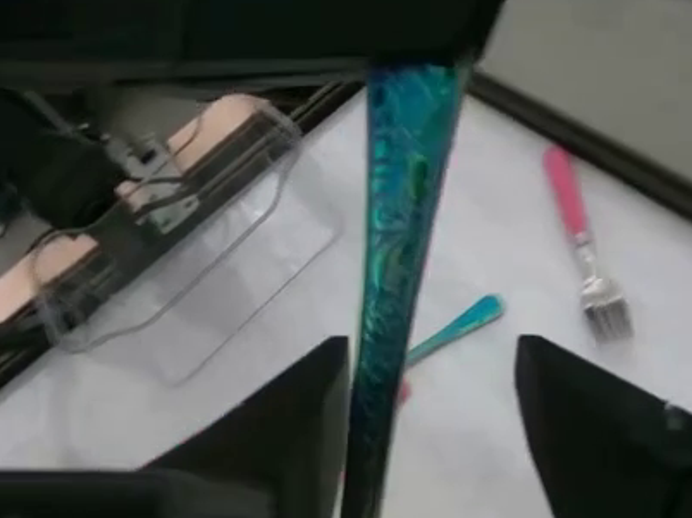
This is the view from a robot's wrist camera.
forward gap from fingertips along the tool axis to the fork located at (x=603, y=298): 25.7 cm
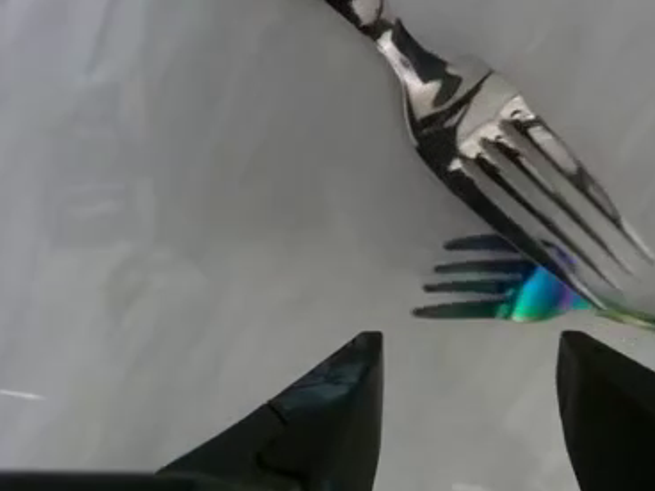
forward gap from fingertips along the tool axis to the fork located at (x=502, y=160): 4.0 cm
